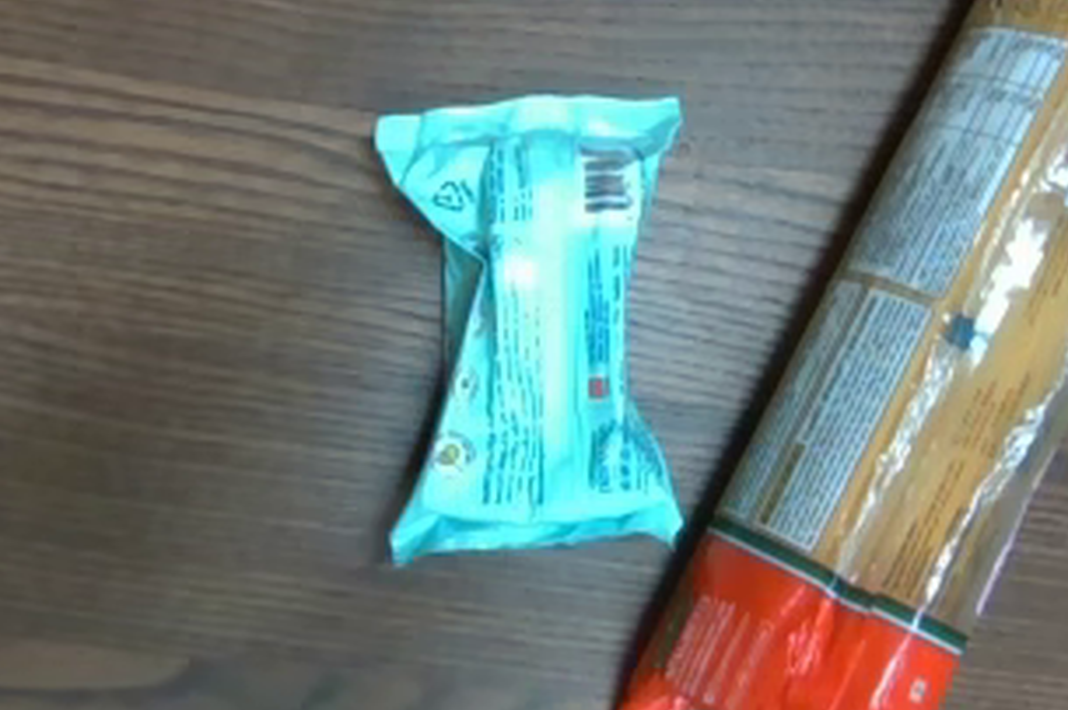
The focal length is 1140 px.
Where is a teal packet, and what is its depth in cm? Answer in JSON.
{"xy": [530, 173], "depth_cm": 30.3}
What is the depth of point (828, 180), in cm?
34.6
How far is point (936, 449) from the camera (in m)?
0.30
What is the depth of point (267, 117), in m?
0.33
